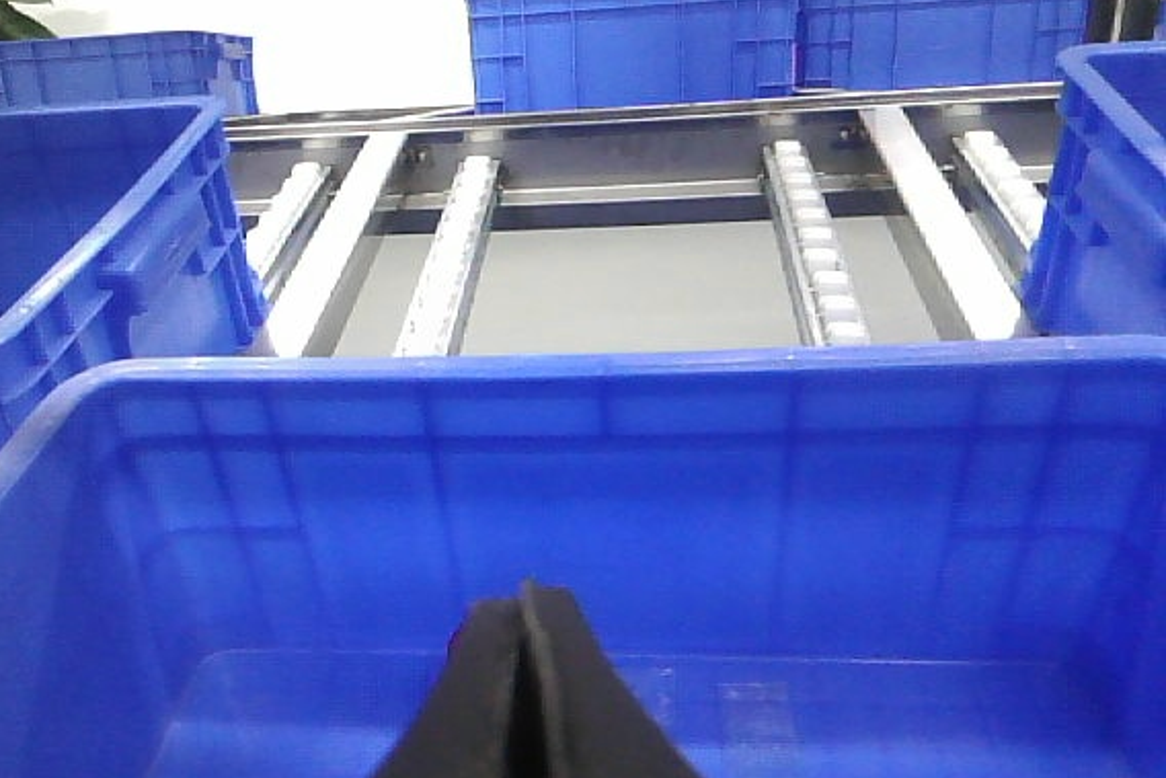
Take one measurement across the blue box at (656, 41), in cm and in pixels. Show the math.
True size ≈ 42.4 cm
Edge pixels: (472, 55), (794, 32)
Size in pixels = sqrt((794 - 472)^2 + (55 - 32)^2) = 323 px
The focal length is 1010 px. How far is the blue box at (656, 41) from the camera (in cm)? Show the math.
Depth = focal length * true size / size in pixels = 1010 * 42.4 / 323 = 132.6 cm
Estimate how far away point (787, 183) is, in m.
0.931
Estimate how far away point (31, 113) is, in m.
0.698
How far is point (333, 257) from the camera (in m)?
0.817
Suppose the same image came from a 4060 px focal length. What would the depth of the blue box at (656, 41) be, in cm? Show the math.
Depth = focal length * true size / size in pixels = 4060 * 42.4 / 323 = 533.0 cm
